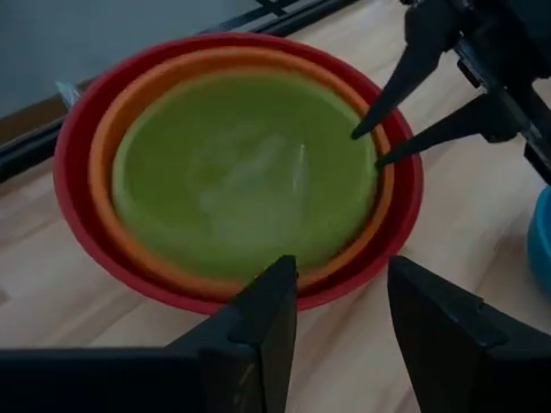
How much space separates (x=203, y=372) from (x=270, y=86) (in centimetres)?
31.5

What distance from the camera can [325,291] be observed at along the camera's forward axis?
0.221 metres

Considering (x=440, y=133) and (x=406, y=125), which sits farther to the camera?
(x=406, y=125)

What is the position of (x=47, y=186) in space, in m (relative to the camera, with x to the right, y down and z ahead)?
(-0.211, -0.019, 0.366)

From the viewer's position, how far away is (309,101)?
0.322 metres

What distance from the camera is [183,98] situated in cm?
31.5

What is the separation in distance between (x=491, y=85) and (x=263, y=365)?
0.676ft

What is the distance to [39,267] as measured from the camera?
0.324m

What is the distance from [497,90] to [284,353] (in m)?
0.188

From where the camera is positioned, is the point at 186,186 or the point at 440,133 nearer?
the point at 440,133

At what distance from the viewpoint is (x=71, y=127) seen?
26.3cm

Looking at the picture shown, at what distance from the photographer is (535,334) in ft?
0.187

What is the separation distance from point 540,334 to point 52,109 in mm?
461

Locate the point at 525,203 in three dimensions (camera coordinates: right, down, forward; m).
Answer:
(0.291, -0.004, 0.405)

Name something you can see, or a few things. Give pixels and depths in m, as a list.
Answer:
- orange bowl (103,137): 0.273 m

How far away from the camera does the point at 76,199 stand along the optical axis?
0.242 m

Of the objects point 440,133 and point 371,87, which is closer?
point 440,133

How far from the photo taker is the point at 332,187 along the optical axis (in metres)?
0.287
